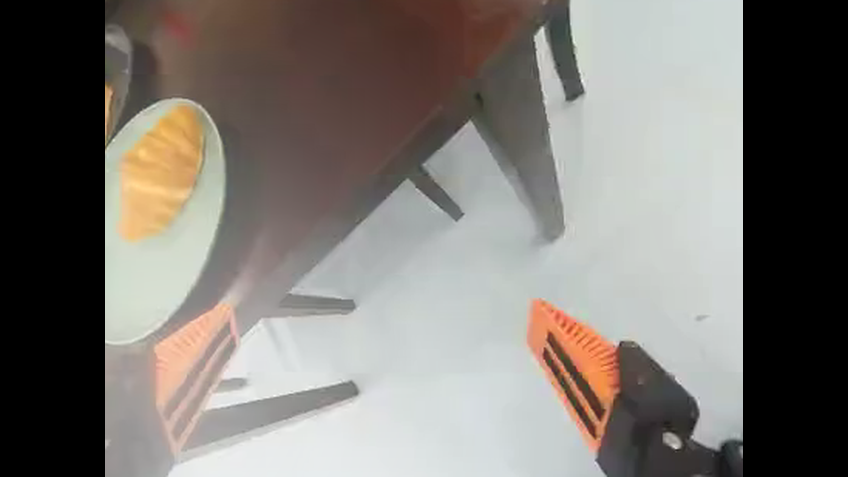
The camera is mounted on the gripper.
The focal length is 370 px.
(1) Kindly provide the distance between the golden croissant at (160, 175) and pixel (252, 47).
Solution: approx 0.156m
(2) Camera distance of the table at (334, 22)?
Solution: The table at (334, 22) sits about 0.309m away.
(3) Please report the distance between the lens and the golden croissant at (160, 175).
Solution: 0.300m or so.
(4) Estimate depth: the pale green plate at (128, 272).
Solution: 0.339m, roughly.
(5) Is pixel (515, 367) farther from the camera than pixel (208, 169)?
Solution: Yes
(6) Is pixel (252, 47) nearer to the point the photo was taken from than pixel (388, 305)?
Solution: Yes
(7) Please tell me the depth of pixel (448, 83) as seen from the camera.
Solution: Somewhere near 0.251m.
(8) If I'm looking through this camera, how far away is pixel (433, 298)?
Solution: The camera is 0.923m from pixel (433, 298).
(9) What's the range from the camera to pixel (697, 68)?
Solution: 0.830m from the camera.
